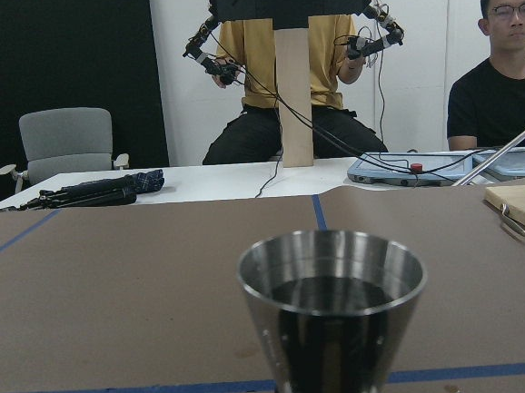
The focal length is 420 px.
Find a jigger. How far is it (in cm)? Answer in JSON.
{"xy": [331, 294], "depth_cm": 12.2}
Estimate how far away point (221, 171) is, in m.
1.28
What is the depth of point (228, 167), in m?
1.31
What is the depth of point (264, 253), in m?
0.12
